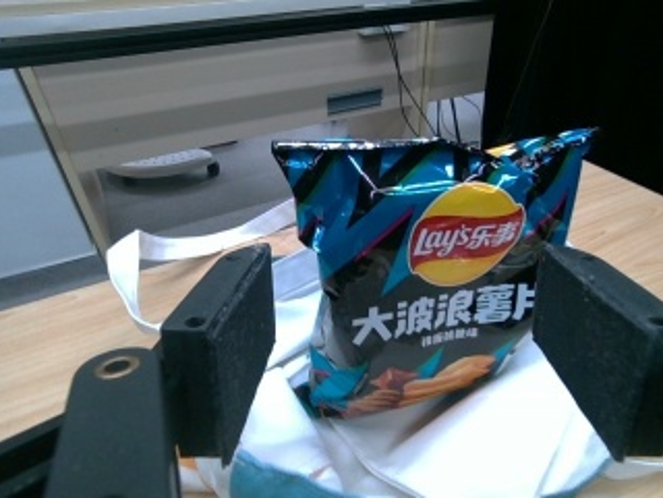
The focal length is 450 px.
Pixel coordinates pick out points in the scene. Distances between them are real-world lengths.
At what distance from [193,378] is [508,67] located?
1.516 m

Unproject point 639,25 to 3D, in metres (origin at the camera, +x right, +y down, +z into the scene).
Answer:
(0.905, -0.656, 1.258)

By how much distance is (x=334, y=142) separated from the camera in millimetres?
195

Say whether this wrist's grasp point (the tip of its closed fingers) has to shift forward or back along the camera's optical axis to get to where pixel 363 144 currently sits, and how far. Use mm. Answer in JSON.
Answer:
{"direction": "forward", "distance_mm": 83}

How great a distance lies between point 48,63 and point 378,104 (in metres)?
1.021

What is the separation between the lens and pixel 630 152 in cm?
138.2

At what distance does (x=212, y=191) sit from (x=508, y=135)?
1136 millimetres

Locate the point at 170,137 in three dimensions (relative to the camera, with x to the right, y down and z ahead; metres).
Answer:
(-0.473, -0.329, 1.361)

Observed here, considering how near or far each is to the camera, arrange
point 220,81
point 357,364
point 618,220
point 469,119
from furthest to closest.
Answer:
point 469,119 → point 220,81 → point 618,220 → point 357,364

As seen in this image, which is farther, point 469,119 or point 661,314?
point 469,119

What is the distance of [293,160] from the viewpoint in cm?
19.1

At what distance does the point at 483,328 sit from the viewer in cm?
24.6

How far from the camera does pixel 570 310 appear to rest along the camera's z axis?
86mm

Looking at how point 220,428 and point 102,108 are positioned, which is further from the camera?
point 102,108

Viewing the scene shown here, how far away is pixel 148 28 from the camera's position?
0.940 m

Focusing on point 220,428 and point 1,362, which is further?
point 1,362

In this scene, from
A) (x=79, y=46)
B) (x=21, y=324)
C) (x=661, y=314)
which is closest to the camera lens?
(x=661, y=314)

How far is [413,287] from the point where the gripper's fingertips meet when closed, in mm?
112

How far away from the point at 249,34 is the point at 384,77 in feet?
2.226

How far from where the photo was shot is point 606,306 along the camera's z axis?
0.243 ft

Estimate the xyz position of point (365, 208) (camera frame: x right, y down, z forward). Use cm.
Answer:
(1.5, -1.8, 19.7)

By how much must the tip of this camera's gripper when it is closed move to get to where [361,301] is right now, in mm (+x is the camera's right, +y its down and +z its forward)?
(-2, 18, 105)

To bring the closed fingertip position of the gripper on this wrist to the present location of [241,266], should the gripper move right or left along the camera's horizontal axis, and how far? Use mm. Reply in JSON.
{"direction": "left", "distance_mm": 35}

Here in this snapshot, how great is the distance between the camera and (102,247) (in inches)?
56.44

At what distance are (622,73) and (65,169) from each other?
166.7 cm

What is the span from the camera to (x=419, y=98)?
5.441ft

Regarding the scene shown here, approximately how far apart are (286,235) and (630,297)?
1.439 ft
